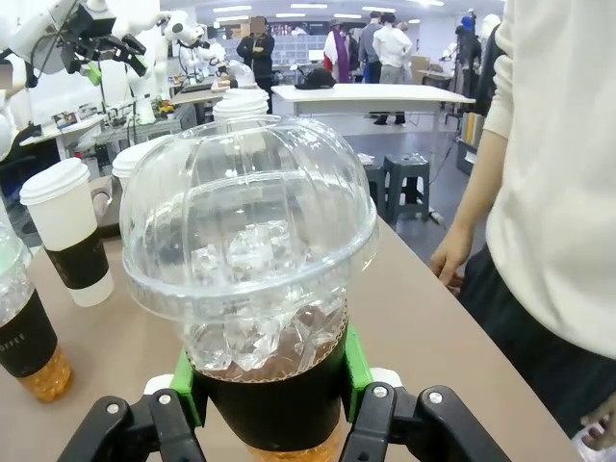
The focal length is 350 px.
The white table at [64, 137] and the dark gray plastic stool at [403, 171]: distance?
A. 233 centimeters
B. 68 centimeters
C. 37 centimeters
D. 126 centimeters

A

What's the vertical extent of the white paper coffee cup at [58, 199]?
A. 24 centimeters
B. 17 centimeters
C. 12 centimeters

B

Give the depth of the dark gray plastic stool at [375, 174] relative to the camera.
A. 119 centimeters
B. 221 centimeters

B

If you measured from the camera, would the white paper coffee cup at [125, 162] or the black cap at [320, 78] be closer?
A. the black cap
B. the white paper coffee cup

B

